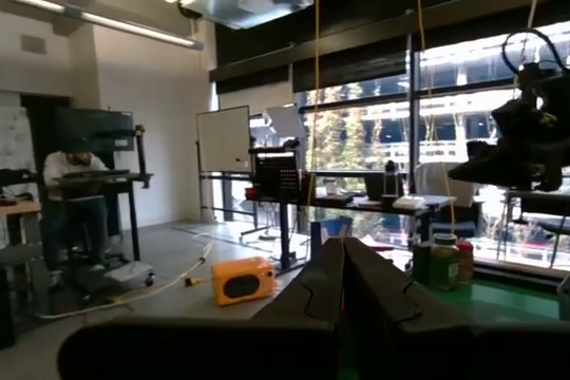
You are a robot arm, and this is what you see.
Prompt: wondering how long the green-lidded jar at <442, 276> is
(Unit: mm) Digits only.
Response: 113

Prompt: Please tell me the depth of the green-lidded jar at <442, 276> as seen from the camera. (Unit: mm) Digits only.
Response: 684

